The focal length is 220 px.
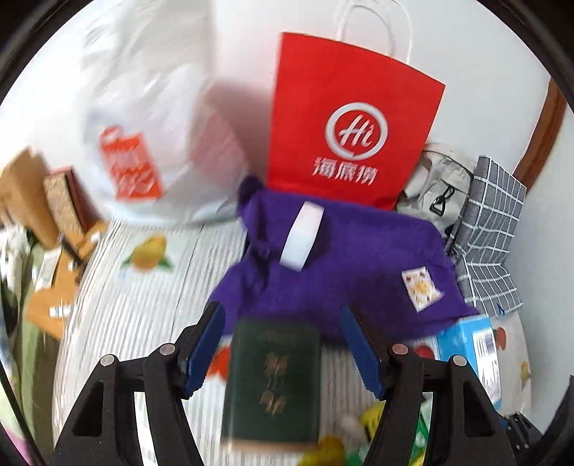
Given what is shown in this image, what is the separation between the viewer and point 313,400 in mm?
146

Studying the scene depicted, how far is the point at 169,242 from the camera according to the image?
289 mm

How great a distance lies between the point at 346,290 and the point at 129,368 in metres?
0.261

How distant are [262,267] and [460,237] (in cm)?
34.4

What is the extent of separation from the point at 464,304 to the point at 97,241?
1.987 ft

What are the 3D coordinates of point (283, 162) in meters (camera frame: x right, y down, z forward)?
(0.001, -0.124, 0.298)

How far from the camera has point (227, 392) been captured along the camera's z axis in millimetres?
144

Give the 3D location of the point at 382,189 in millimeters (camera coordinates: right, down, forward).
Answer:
(159, -96, 320)

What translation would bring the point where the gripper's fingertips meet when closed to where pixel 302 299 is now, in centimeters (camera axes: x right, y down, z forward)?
(2.4, 2.6, 13.2)

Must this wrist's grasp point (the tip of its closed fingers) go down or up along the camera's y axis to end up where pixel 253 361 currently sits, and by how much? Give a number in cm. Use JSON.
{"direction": "down", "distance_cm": 5.6}

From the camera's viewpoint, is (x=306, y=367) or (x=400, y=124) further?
(x=400, y=124)

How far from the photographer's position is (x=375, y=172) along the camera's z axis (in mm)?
297

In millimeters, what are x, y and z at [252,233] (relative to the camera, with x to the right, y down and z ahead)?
(-39, -20, 274)

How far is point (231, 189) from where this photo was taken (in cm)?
29.7

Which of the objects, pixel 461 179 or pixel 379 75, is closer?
pixel 379 75

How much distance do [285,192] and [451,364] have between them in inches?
12.22

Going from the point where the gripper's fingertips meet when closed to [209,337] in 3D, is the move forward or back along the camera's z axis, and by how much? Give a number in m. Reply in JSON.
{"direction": "back", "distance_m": 0.043}

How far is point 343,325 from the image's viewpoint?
0.105 m

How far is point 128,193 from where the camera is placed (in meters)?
0.221

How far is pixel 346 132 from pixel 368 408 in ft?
1.116

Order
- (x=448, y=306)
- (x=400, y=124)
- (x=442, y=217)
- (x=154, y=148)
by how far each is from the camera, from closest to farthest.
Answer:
(x=154, y=148)
(x=400, y=124)
(x=448, y=306)
(x=442, y=217)

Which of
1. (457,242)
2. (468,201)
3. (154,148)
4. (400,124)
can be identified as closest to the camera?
(154,148)

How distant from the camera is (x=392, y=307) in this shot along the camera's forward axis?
0.269 meters

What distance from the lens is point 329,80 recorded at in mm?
199

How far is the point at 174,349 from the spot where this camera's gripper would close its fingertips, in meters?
0.073

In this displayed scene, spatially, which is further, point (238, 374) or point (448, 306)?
point (448, 306)

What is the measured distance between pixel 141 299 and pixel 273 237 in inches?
7.94
